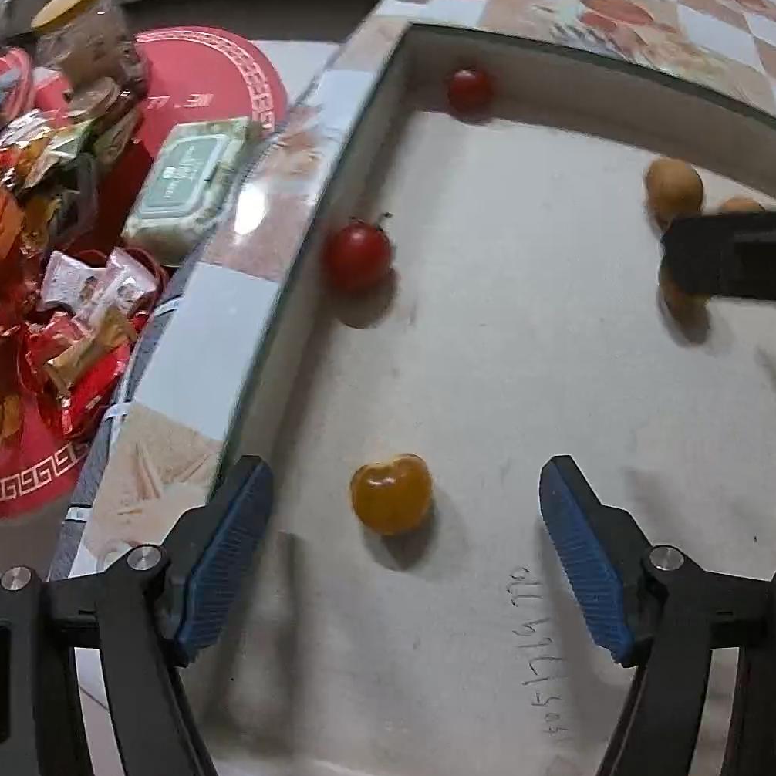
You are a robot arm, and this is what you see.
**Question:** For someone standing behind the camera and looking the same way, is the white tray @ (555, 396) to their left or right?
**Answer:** right

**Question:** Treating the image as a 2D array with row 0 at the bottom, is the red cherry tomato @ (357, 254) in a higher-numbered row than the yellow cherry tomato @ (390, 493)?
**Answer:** yes

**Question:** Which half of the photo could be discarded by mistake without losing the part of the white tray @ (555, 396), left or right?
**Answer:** left

